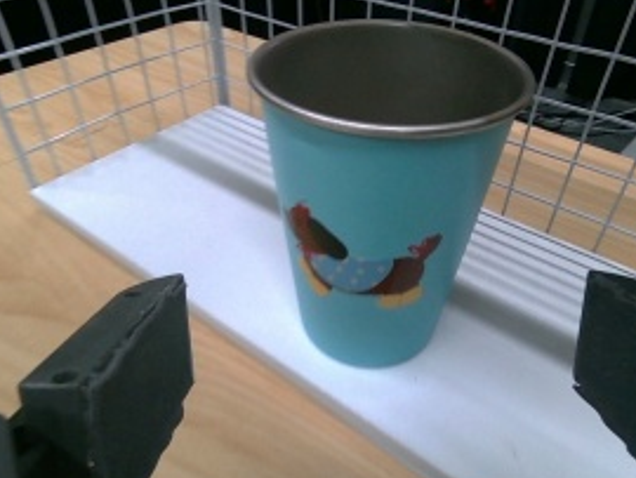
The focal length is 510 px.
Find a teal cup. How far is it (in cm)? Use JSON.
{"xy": [394, 97], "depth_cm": 19.5}
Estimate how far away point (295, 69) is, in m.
0.176
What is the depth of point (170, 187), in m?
0.317
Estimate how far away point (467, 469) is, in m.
0.183
